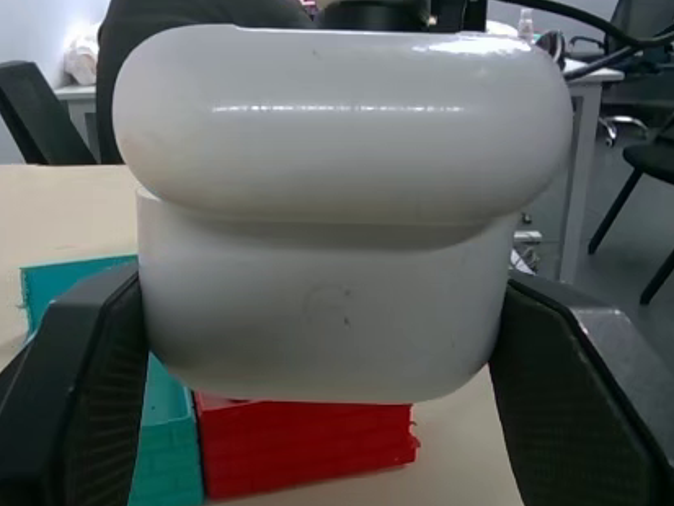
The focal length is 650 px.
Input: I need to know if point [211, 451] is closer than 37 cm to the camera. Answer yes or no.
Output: yes
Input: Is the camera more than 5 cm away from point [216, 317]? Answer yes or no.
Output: yes
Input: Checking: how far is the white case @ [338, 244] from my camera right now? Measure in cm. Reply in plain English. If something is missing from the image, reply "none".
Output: It's 8.1 cm away.
